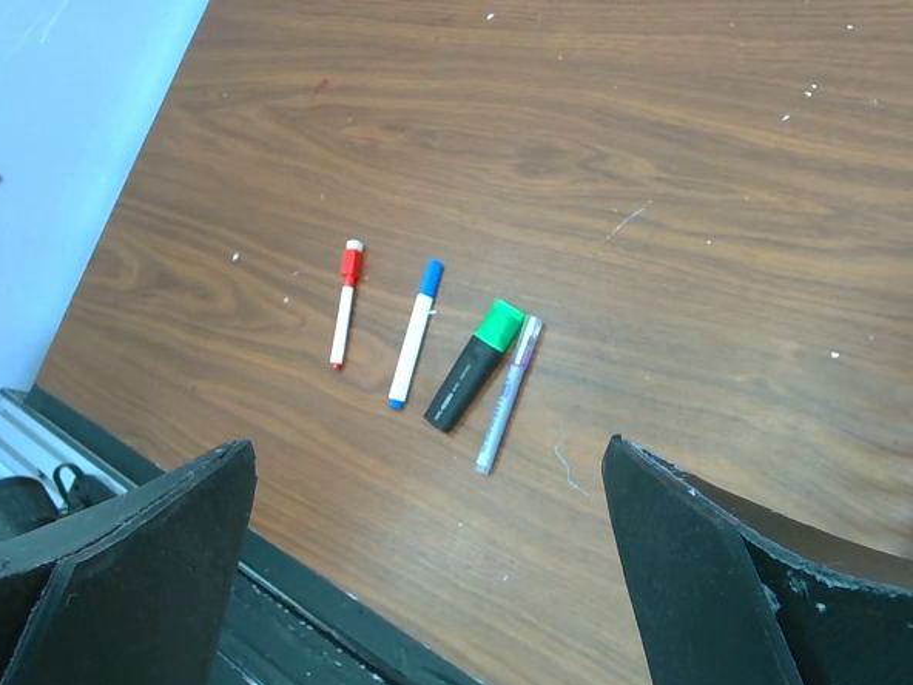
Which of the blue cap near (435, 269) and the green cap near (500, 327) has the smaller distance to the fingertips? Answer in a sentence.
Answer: The fingertips lie closer to one of the blue cap near (435, 269) and the green cap near (500, 327): the green cap.
